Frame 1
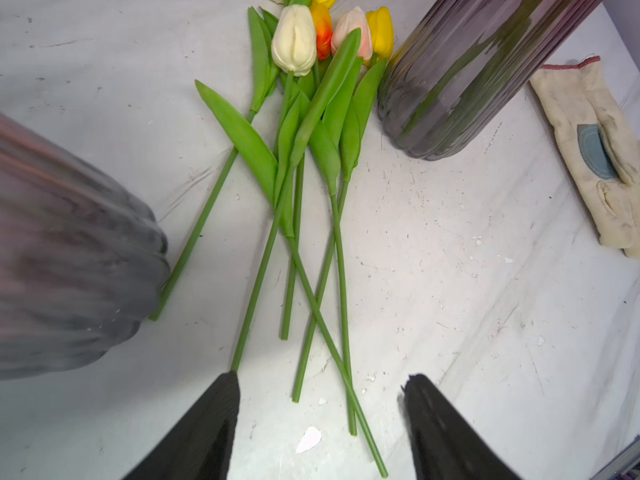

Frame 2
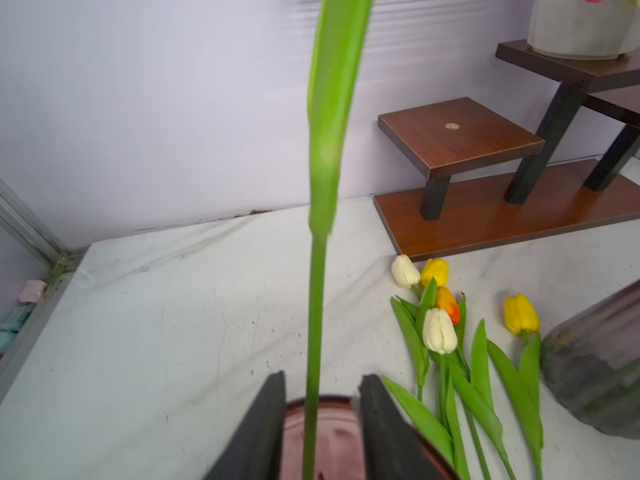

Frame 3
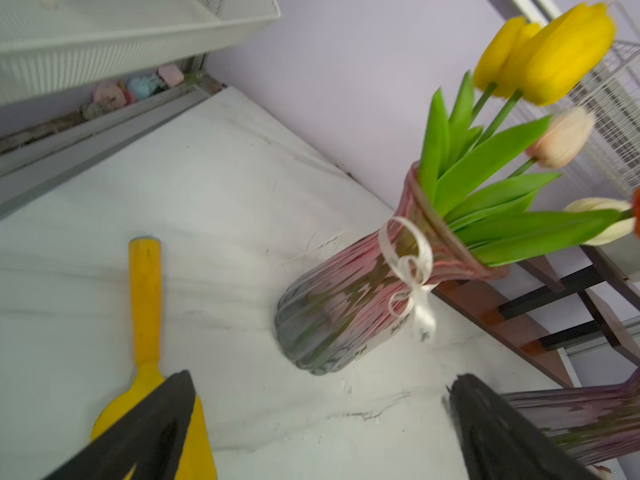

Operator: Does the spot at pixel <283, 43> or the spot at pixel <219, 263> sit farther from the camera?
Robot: spot at pixel <283, 43>
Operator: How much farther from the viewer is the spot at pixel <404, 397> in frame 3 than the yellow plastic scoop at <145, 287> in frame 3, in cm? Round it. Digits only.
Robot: 12
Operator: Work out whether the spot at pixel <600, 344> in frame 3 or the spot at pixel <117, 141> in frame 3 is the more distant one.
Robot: spot at pixel <600, 344> in frame 3
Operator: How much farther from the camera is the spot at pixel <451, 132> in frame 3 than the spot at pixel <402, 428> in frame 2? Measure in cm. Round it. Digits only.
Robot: 11
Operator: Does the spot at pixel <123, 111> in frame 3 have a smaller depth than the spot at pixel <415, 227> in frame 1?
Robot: no
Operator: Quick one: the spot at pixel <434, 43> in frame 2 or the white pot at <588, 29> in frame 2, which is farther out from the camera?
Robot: spot at pixel <434, 43> in frame 2
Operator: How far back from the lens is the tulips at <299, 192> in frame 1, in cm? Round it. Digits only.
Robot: 22
